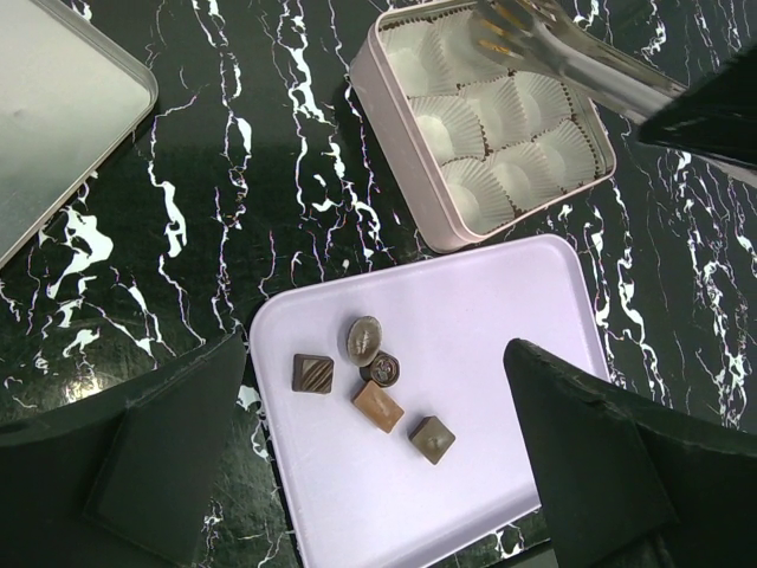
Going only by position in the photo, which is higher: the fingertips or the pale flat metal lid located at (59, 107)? the pale flat metal lid located at (59, 107)
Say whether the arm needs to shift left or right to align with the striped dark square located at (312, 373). left
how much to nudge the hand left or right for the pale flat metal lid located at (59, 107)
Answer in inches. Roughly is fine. left: 8 in
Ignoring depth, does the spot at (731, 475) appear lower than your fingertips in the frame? yes
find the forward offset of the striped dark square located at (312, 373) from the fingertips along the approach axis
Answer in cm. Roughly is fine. 8 cm
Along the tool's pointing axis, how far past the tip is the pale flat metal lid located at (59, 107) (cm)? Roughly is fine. 20 cm
